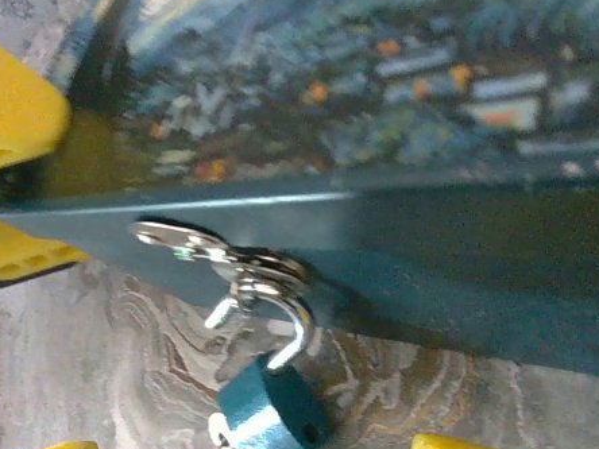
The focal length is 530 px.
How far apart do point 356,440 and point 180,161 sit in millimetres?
81

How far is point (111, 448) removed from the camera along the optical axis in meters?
0.17

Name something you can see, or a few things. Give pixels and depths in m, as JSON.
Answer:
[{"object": "painted box", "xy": [464, 305], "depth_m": 0.088}, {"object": "metal hasp", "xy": [188, 244], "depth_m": 0.089}, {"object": "marbled bench", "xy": [87, 359], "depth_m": 0.210}]

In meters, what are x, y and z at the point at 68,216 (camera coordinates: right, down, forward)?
(-0.047, -0.002, 0.104)

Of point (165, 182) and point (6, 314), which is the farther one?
point (6, 314)

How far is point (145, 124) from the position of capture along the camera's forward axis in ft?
0.31

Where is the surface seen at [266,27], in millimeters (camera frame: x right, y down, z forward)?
(-5, -30, 83)

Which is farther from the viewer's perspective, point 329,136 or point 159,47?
point 159,47

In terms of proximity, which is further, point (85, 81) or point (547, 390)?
point (85, 81)

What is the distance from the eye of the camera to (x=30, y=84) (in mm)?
120

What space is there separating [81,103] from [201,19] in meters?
0.04

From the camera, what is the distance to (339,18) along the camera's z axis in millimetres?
72

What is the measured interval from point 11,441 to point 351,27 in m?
0.23

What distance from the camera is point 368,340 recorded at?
0.441 ft

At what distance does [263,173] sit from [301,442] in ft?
0.25

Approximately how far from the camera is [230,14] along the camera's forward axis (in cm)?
9.3

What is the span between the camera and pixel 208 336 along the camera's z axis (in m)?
0.17

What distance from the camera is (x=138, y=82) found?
0.350 feet
